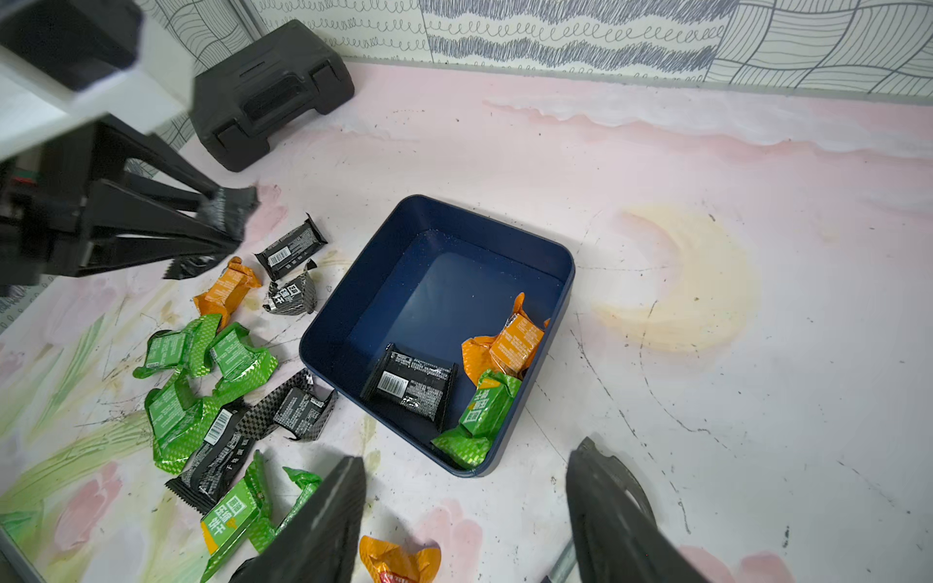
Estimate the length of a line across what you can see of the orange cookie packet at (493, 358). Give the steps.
Physical size ~ 7.0 cm
Opposite edges: (470, 378), (533, 324)
Size in pixels = sqrt((533 - 470)**2 + (378 - 324)**2) = 83 px
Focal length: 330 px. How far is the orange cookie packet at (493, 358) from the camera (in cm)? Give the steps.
Distance from the camera = focal length * physical size / size in pixels = 330 * 7.0 / 83 = 27.8 cm
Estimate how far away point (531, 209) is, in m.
0.372
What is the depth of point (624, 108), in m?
0.419
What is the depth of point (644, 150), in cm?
38.2
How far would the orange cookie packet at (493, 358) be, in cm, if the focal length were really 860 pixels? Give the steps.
Distance from the camera = focal length * physical size / size in pixels = 860 * 7.0 / 83 = 72.5 cm
